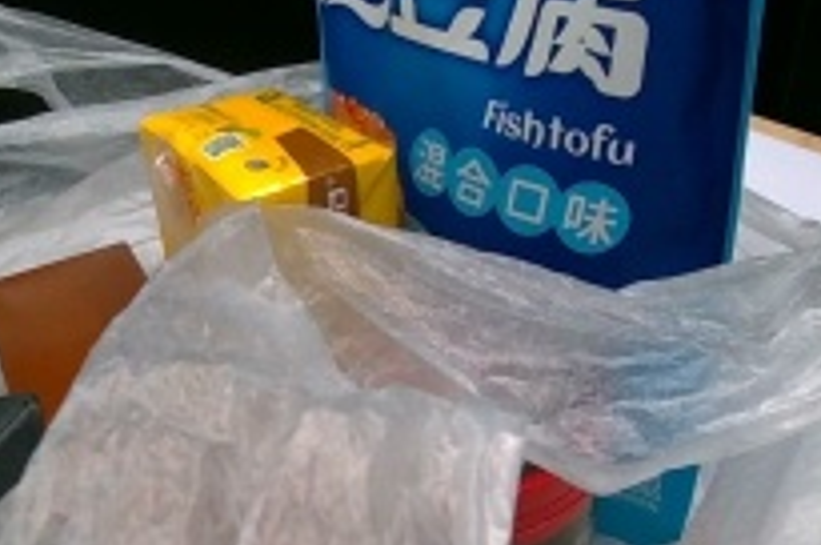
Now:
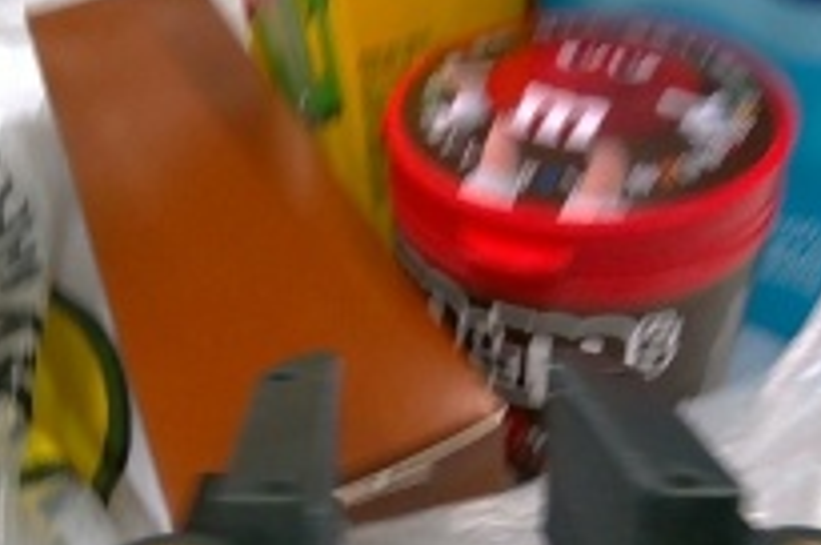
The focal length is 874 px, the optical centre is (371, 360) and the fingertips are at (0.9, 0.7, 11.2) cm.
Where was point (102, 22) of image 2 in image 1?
[37, 285]
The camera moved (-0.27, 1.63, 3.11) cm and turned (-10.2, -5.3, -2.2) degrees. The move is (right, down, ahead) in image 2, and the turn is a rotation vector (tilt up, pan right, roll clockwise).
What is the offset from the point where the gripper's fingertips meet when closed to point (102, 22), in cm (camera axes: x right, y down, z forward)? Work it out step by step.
Match in image 1: (37, 285)
Lens distortion: small
With the camera's turn undone = (37, 285) rotated by (10.2, 5.3, 2.2) degrees = (124, 117)
Parallax in y = 117 - 22 = 95 px
Pixels from centre = 117 - 360 = -243 px
Depth = (focal length · move down - pixels from centre · move ahead) / parallax = (874 · 1.63 - (-243) · 3.11) / 95 = (1424.62 - (-755.73)) / 95 = 2180.35 / 95 = 23.0 cm
Right of the camera = (x - centre x) · depth / focal length = (102 - 371) · 23.0 / 874 = -7.1 cm
Down from the camera = (y - centre y) · depth / focal length = (22 - 360) · 23.0 / 874 = -8.9 cm
Offset = (right, down, depth) - fingertips = (-7.1, -8.9, 23.0) - (0.9, 0.7, 11.2) = (-8.0, -9.6, 11.8) cm
Would closing now pinch that exact spot? no
